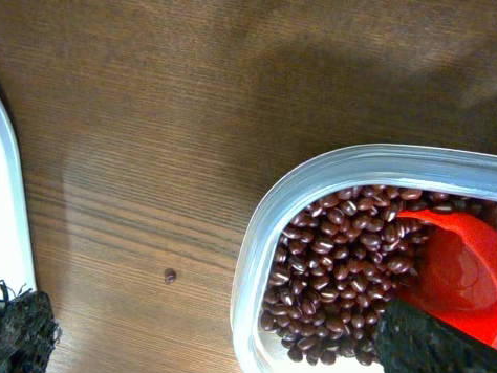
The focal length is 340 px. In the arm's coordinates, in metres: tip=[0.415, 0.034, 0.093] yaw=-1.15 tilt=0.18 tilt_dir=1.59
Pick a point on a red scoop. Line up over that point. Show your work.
Red scoop: at (469, 291)
Where the gripper would land: (234, 256)
Offset right in the picture ~ 0.088 m
Offset up in the picture ~ -0.015 m
Picture right, in the arm's axes = (cos(yaw), sin(yaw)) = (cos(-1.15), sin(-1.15)) = (0.408, -0.913)
Picture up, in the arm's axes = (-sin(yaw), cos(yaw)) = (0.913, 0.408)
Move = offset right * picture right + offset up * picture up = 0.088 * (0.408, -0.913) + (-0.015) * (0.913, 0.408) = (0.022, -0.086) m
Goal = tip + move = (0.415, 0.034) + (0.022, -0.086) = (0.437, -0.052) m
Length of the move = sqrt(0.022**2 + (-0.086)**2) = 0.089 m
Already lined up (within 0.02 m)? 0.089 >= 0.02, so no
